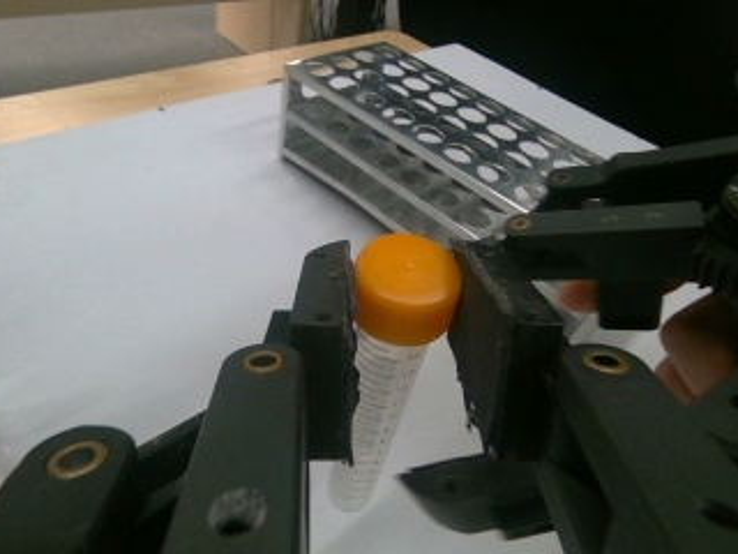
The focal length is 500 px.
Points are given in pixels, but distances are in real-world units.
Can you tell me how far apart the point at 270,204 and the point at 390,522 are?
21.3cm

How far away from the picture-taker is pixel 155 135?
0.369 meters

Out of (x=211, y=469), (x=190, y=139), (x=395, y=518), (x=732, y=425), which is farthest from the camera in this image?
(x=190, y=139)

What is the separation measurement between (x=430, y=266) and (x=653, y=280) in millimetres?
83

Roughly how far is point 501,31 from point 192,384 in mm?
1254

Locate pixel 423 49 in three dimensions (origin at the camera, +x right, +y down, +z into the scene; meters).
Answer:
(0.069, -0.292, 0.644)

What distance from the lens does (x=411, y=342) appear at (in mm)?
88

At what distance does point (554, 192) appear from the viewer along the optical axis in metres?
0.165

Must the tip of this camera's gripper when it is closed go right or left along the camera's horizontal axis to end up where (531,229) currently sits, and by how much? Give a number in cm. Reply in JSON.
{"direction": "right", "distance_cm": 4.0}

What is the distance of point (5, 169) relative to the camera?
0.310 m

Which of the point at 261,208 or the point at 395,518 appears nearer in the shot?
the point at 395,518

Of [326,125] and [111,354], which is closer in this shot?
[111,354]

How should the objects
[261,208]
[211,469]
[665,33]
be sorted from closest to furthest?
1. [211,469]
2. [261,208]
3. [665,33]

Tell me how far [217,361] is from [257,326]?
29mm

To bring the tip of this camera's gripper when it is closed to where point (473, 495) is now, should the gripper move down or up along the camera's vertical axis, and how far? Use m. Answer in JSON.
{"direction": "down", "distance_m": 0.044}

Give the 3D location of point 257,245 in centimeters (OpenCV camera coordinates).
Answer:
(-6.9, -1.9, 30.6)

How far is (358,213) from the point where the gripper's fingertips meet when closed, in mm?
241

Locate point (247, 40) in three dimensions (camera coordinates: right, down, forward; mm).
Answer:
(-488, -950, 1988)

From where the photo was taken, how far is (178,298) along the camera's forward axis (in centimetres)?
26.6

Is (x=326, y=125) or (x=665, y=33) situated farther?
(x=665, y=33)

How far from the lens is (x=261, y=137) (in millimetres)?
393

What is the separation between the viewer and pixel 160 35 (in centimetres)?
209.9

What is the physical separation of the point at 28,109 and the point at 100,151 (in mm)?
116

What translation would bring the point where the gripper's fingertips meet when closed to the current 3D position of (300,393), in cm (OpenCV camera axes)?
(-1.4, 1.3, -4.9)

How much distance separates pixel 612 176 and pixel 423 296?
0.104 meters

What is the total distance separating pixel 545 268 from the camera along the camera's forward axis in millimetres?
143

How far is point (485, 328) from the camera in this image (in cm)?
8.1
